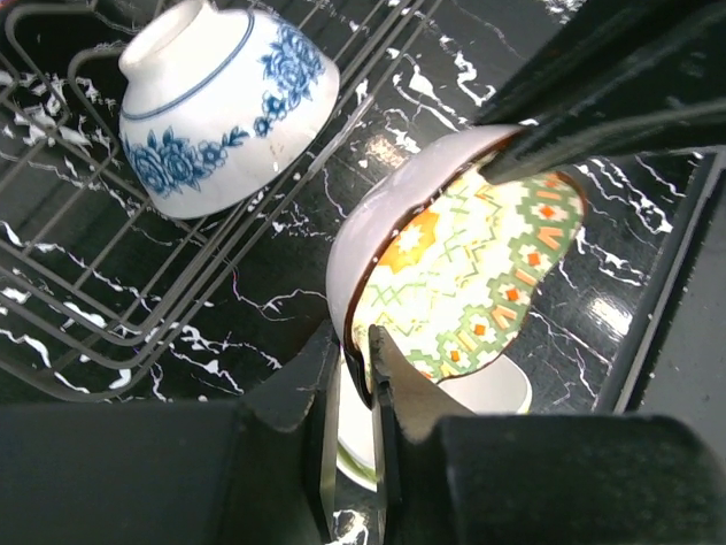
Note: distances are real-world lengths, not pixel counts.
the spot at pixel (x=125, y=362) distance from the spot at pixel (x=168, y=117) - 15.1 cm
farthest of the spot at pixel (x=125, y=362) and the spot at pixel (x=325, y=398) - The spot at pixel (x=125, y=362)
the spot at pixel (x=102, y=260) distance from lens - 26.3 cm
